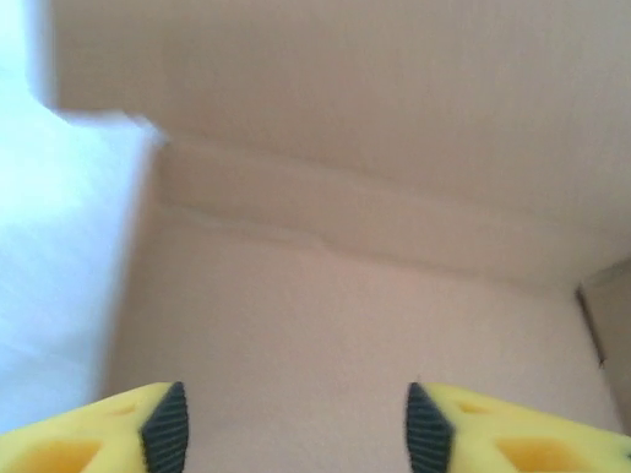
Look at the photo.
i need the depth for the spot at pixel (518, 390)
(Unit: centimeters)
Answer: 26.2 centimetres
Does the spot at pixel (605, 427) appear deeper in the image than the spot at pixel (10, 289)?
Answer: yes
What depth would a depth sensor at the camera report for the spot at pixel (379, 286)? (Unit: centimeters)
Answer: 26.6 centimetres
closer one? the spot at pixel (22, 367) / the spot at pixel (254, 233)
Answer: the spot at pixel (22, 367)
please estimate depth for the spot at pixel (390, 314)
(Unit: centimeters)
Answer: 25.9 centimetres
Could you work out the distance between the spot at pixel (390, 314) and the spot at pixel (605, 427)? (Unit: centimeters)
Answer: 13.3 centimetres
